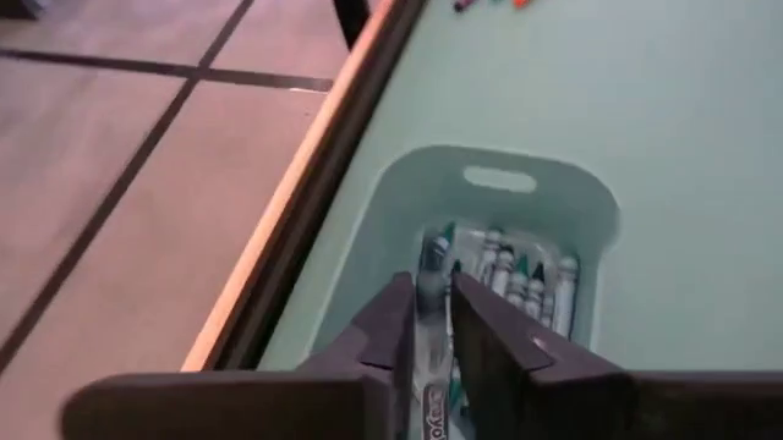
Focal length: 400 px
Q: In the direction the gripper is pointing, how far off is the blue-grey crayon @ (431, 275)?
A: Approx. 82 mm
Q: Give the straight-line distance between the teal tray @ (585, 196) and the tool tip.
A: Approx. 96 mm
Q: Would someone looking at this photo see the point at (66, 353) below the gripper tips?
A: Yes
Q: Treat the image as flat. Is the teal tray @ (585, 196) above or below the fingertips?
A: Above
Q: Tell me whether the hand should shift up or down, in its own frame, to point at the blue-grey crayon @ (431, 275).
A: Down
